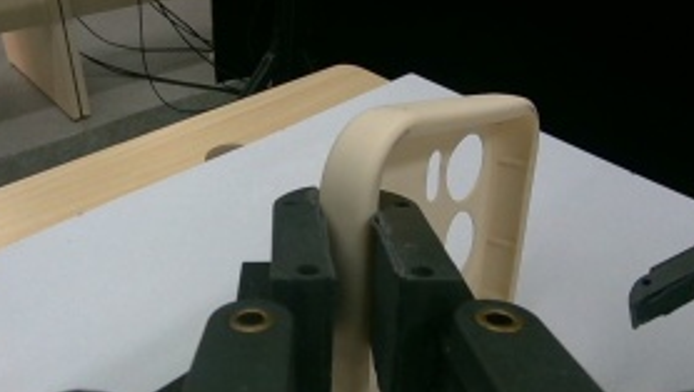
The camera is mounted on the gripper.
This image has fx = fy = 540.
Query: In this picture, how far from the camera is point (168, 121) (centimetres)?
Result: 173.8 cm.
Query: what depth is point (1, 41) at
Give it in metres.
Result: 2.056 m.
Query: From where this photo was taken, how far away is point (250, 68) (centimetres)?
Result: 164.1 cm.
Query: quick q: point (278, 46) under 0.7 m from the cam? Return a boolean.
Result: False
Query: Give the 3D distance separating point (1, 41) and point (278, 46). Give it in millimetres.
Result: 1336 mm.
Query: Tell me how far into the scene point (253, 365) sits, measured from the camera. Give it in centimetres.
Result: 6.1 cm.
